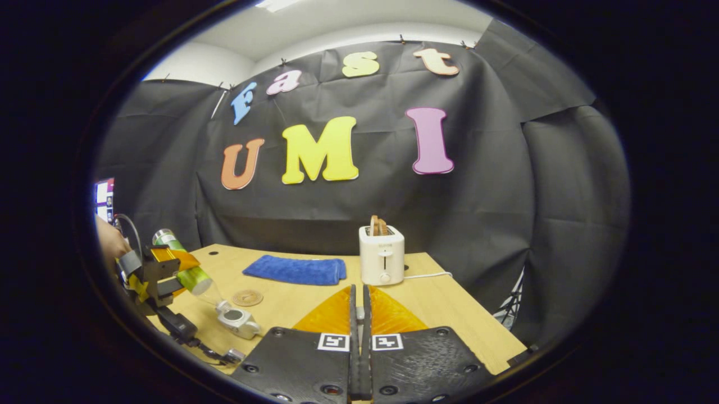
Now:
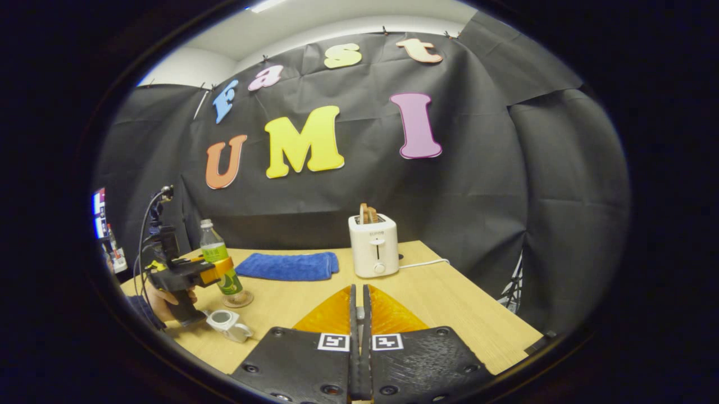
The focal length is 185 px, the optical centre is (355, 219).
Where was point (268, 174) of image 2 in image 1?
[284, 179]
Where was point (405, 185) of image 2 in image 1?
[415, 199]
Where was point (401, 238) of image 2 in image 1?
[408, 250]
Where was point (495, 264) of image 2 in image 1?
[496, 279]
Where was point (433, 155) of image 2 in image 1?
[445, 171]
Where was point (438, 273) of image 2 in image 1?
[440, 285]
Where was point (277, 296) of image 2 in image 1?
[285, 298]
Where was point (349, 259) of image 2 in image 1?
[357, 267]
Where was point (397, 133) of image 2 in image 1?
[411, 148]
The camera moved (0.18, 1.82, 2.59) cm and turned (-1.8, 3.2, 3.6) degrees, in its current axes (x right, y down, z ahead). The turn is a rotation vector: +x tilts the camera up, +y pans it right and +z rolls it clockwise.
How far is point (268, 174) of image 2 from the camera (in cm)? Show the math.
In image 1: (284, 179)
Lens distortion: too large to triangulate
Depth by eye: about 68.7 cm
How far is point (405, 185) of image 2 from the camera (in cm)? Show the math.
In image 1: (415, 199)
Lens distortion: small
With the camera's turn undone = (415, 199) rotated by (1.8, -3.2, -3.6) degrees = (402, 190)
Disparity in y = 190 - 185 = 5 px, too small to triangulate
Depth by eye: about 59.3 cm
